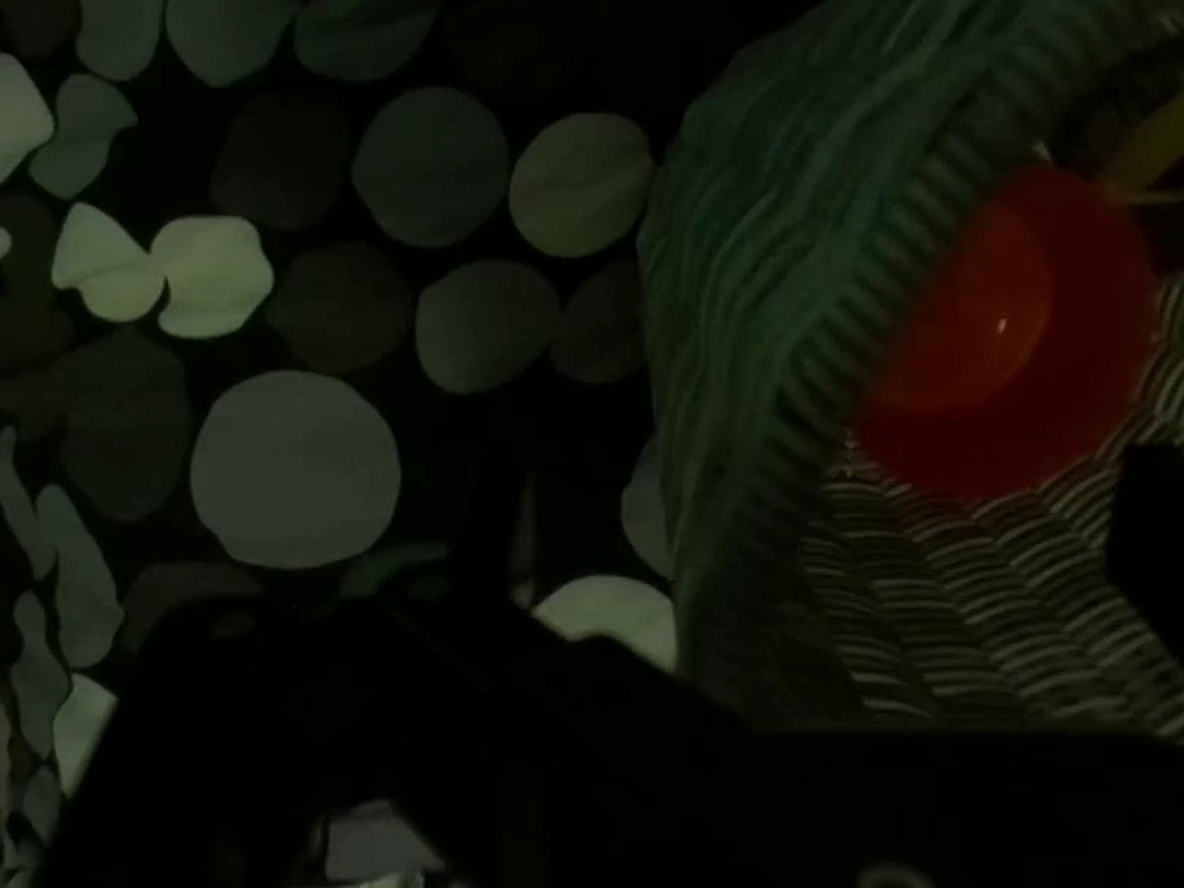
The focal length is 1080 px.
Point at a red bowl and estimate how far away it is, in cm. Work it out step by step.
Location: (1003, 390)
Edges: (936, 494), (1117, 206)
Size in pixels = sqrt((1117 - 936)^2 + (494 - 206)^2) = 340 px
True size: about 12.2 cm
Depth = focal length * true size / size in pixels = 1080 * 12.2 / 340 = 38.8 cm
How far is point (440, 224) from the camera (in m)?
0.38
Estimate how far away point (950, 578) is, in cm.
38.4
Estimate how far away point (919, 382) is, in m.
0.42
